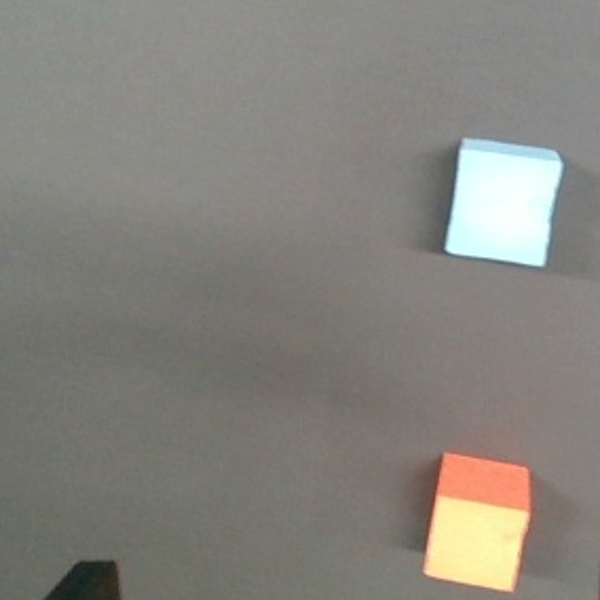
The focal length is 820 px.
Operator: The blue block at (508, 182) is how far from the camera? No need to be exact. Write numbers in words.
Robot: Forty-seven centimetres.
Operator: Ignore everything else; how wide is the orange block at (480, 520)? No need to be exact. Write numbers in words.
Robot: Six centimetres.
